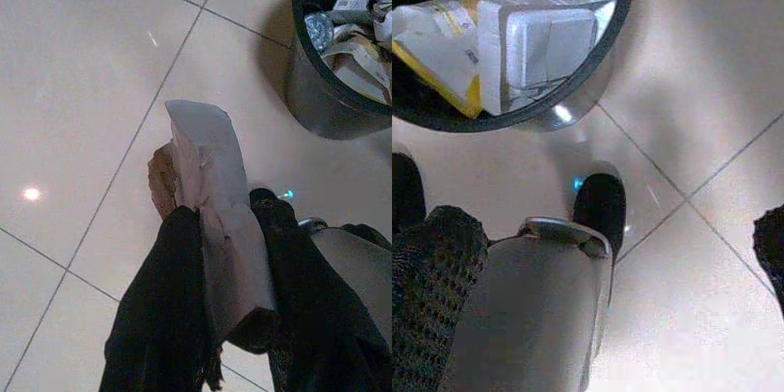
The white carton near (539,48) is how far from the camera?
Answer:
16.2 inches
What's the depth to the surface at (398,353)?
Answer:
2.6 inches
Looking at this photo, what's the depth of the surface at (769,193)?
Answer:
21.3 inches
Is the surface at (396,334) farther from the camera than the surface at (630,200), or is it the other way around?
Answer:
The surface at (630,200)
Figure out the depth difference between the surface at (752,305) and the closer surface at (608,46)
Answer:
8.3 inches
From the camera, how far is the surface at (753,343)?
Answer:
22.1 inches
